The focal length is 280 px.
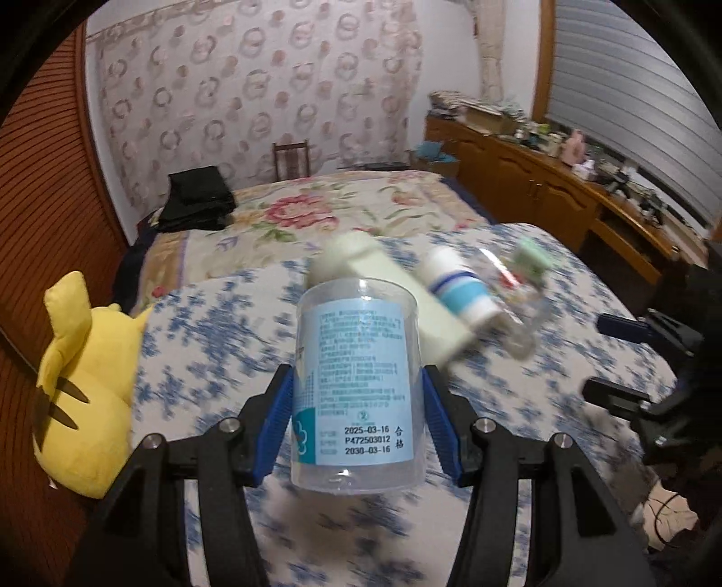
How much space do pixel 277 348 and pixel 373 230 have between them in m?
0.737

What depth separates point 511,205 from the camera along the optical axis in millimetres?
1402

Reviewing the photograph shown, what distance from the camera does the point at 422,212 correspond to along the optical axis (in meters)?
1.031

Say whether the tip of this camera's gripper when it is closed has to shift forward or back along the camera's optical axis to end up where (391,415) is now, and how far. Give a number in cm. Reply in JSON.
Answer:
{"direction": "back", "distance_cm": 4.5}

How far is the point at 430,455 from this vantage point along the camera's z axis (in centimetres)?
18.8

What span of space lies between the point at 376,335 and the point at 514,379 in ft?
0.696

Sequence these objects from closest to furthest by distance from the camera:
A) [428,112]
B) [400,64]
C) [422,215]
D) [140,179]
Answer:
[422,215], [140,179], [400,64], [428,112]

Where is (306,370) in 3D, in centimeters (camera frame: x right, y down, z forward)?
(-1.9, 2.5, 9.7)

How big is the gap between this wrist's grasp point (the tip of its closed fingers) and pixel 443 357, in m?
0.078

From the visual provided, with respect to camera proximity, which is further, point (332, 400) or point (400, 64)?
point (400, 64)

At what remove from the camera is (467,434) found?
7.1 cm

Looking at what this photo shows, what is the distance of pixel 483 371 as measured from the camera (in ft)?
0.799

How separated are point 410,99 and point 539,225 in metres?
1.356

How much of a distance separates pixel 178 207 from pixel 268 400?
111.6 centimetres

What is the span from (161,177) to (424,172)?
174.5cm

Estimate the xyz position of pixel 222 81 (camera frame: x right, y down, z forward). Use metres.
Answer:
(-0.875, -1.394, 1.190)

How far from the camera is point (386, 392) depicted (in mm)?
88

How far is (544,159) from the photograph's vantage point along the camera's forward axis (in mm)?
1143

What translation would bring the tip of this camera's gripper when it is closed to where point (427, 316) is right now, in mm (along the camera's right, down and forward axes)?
(49, -23, 66)

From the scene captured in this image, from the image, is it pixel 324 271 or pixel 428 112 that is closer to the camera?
pixel 324 271

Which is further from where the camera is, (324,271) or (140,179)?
(140,179)

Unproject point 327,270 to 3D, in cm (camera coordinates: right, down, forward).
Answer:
(-2.6, -2.4, 22.4)

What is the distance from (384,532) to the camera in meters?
0.144

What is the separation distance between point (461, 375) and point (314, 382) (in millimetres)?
190

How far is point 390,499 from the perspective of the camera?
0.537ft

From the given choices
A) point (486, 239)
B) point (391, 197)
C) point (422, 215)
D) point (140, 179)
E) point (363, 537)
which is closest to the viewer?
point (363, 537)

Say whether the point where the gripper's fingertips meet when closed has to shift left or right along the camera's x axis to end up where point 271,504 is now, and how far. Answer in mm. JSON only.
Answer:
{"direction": "left", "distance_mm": 65}
